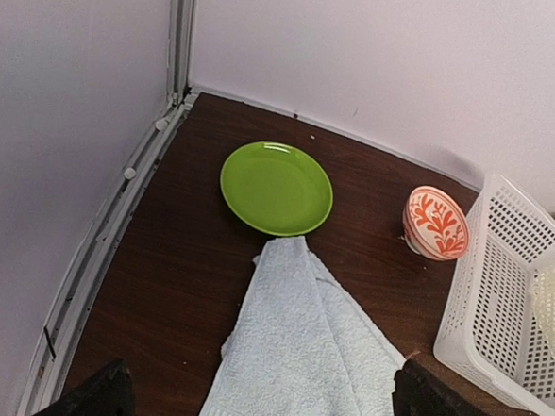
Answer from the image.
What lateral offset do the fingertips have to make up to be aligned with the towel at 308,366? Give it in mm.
right 44

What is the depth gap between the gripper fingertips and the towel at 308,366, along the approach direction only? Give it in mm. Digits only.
140

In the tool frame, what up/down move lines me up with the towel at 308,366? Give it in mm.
down 166

